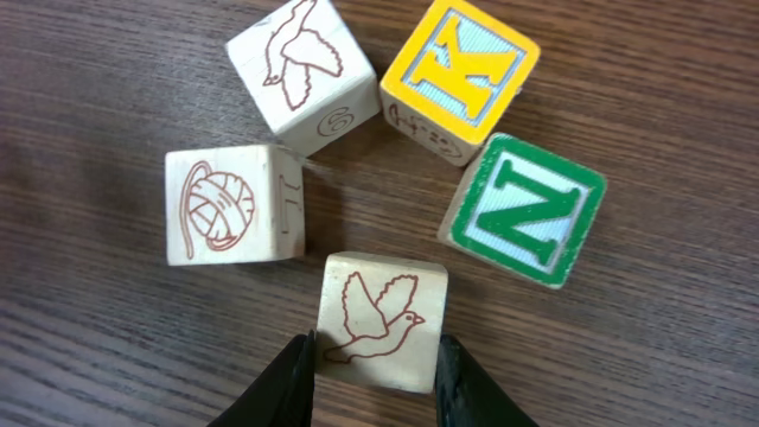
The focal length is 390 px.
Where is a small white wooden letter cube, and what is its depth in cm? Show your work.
Location: (383, 291)
Edges: (371, 384), (389, 257)
Apparent size = √((389 − 371)² + (384 − 257)²) = 128 px
Physical size ≈ 3.1 cm
Depth = focal length × physical size ÷ apparent size = 390 × 3.1 ÷ 128 = 9.4 cm
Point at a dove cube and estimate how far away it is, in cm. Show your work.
Location: (297, 55)
Edges: (257, 105), (355, 43)
Apparent size = √((355 − 257)² + (105 − 43)²) = 116 px
Physical size ≈ 3.0 cm
Depth = focal length × physical size ÷ apparent size = 390 × 3.0 ÷ 116 = 10.1 cm
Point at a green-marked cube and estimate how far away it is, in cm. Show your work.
Location: (517, 221)
Edges: (498, 266), (547, 152)
Apparent size = √((547 − 498)² + (266 − 152)²) = 124 px
Physical size ≈ 3.0 cm
Depth = focal length × physical size ÷ apparent size = 390 × 3.0 ÷ 124 = 9.4 cm
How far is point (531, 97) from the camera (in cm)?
12.2
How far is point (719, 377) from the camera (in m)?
0.112
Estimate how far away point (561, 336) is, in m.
0.117
